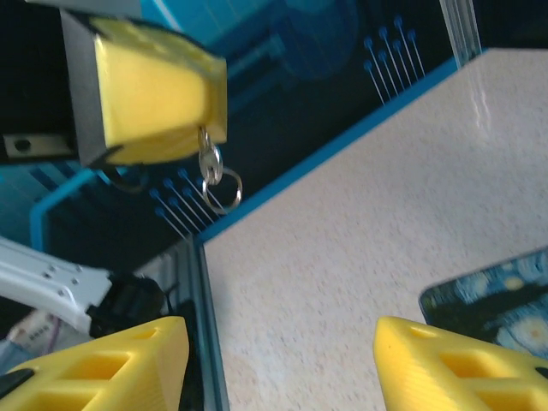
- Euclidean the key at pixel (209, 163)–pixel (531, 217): 386mm
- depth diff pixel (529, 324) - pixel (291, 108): -478mm
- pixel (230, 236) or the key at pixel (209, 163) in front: The key at pixel (209, 163)
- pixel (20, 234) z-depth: 655mm
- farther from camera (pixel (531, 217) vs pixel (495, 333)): Pixel (531, 217)
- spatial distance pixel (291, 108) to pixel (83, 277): 496mm
